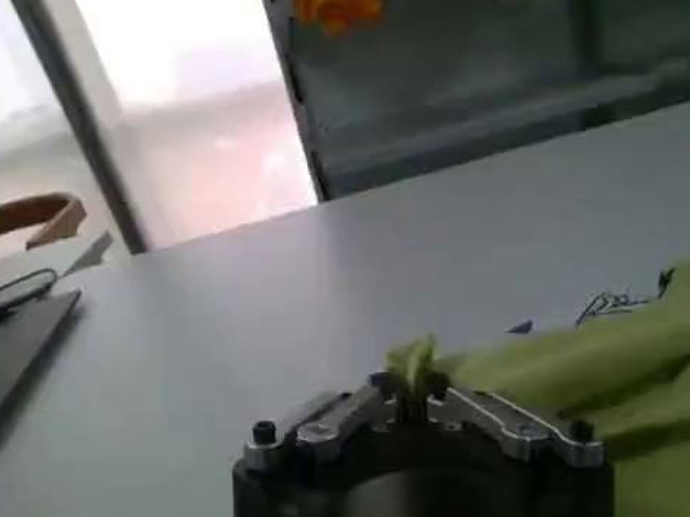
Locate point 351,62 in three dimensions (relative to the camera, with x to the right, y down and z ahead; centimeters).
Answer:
(2.2, -58.5, 143.3)

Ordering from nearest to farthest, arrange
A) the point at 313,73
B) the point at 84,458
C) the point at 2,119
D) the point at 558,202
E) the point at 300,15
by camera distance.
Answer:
the point at 84,458, the point at 558,202, the point at 300,15, the point at 313,73, the point at 2,119

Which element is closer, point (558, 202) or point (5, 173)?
point (558, 202)

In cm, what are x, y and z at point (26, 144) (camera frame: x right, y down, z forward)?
(-105.3, -38.0, 165.9)

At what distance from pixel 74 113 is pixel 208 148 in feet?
1.39

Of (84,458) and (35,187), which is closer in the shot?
(84,458)

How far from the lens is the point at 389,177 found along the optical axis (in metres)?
1.54

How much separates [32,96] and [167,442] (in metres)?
1.73

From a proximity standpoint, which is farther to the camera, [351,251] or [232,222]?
[232,222]

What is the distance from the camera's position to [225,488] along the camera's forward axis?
232 millimetres

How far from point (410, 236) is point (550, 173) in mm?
193

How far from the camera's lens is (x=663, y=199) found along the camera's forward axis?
0.39 meters

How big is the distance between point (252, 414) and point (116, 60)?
1.64m

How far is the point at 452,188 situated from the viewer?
0.55 m

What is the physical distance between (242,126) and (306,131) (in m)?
0.73

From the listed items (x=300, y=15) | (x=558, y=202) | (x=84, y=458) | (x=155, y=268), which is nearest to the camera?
(x=84, y=458)

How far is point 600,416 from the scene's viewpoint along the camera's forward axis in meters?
0.21

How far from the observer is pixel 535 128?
4.976 ft

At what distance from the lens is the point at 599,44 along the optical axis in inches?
56.13

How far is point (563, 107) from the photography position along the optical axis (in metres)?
1.16

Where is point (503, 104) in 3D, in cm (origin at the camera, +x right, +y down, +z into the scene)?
(43.1, -41.6, 126.7)

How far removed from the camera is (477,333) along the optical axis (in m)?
0.29

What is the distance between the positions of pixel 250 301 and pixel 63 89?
5.048 ft
